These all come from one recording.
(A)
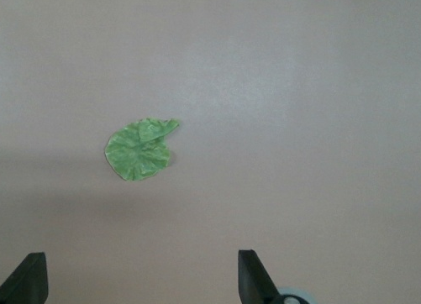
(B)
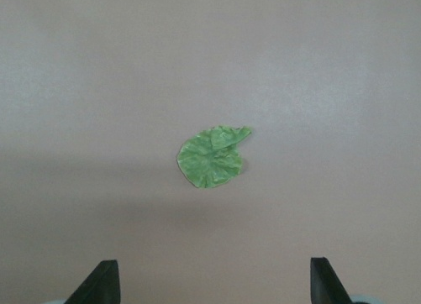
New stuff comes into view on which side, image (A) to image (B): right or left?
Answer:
Left.
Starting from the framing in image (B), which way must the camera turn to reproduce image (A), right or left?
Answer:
Right.
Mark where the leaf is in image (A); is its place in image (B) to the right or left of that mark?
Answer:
Right.
